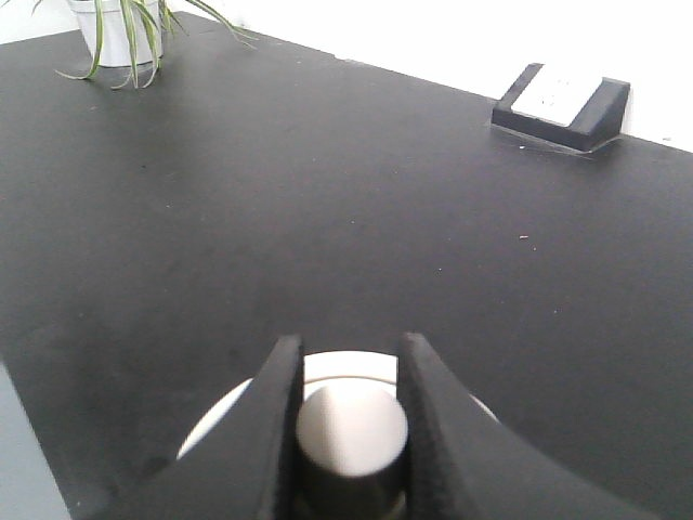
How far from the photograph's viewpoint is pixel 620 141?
0.708m

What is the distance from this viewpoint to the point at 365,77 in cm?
98.4

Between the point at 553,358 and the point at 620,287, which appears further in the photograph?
the point at 620,287

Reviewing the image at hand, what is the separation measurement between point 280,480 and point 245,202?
56.4 centimetres

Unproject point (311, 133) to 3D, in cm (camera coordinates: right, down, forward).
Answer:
(-5.1, -15.9, 78.2)

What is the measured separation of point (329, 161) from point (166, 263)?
0.868ft

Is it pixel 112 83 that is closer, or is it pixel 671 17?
pixel 671 17

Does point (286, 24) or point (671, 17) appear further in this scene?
point (286, 24)

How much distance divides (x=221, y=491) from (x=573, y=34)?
79.5 cm

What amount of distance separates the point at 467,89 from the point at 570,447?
0.686 meters

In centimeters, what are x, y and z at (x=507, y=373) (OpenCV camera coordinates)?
(11.6, 9.4, 39.0)

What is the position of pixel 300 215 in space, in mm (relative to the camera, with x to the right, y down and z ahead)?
(-51, -31, 591)

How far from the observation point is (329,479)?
9.2 centimetres

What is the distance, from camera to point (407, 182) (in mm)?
643

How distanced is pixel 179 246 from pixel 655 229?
0.479 m

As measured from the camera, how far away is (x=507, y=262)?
0.500 metres

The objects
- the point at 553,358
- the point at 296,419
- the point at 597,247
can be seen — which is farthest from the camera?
the point at 597,247

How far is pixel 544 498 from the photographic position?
64 millimetres

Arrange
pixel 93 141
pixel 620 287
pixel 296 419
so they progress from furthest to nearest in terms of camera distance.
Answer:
pixel 93 141 > pixel 620 287 > pixel 296 419

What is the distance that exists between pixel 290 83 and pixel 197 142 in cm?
27.3

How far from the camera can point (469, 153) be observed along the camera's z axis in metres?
0.702

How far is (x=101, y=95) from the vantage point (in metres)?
0.966

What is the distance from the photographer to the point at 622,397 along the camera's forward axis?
369 mm
